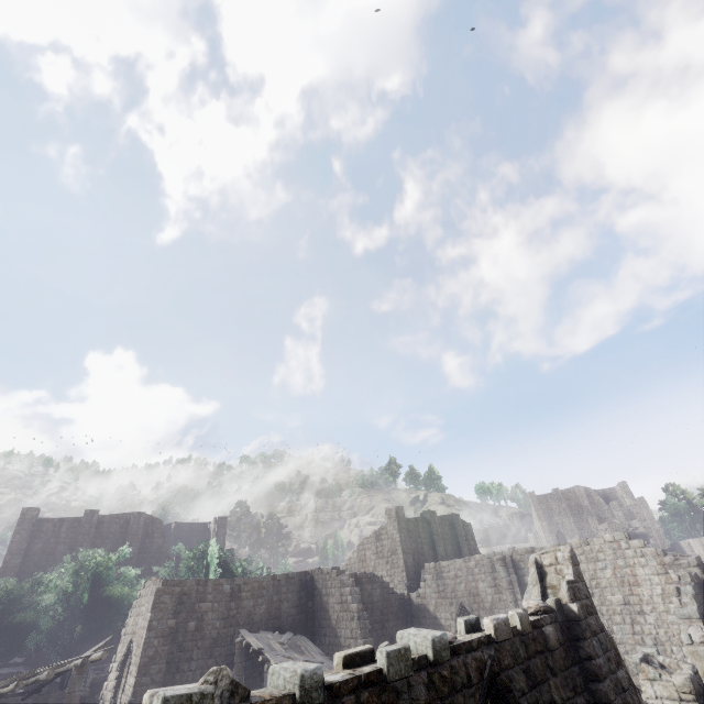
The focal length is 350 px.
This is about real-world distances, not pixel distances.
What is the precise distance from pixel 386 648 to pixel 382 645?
45.5 feet

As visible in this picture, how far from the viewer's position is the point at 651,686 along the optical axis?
10898mm

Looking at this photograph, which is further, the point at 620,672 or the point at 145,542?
the point at 145,542

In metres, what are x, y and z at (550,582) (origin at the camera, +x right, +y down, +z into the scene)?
(5.57, 6.47, 9.88)

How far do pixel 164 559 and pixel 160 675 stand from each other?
2383cm

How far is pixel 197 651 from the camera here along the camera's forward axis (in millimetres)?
19094

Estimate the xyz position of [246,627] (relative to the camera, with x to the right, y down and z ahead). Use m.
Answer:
(-6.32, 16.57, 21.17)

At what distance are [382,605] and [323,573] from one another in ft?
23.8

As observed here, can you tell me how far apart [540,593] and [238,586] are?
1906 centimetres

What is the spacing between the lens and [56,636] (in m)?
24.5

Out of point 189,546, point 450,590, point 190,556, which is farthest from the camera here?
point 189,546

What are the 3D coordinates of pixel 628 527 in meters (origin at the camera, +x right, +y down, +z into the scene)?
(49.10, 31.14, 62.47)

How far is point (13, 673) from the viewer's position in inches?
1094

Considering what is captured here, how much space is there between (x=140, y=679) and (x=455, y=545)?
2936 centimetres

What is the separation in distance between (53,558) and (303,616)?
27196mm

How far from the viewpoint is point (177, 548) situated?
32.4 metres

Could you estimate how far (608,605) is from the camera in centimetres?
1961

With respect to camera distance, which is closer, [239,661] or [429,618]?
[239,661]

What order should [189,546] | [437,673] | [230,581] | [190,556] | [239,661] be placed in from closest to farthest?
1. [437,673]
2. [239,661]
3. [230,581]
4. [190,556]
5. [189,546]

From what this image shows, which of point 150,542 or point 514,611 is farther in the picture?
point 150,542

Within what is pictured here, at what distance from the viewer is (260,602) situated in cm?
2228

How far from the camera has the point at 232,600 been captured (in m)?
21.4

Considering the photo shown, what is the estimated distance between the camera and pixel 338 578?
2284 cm
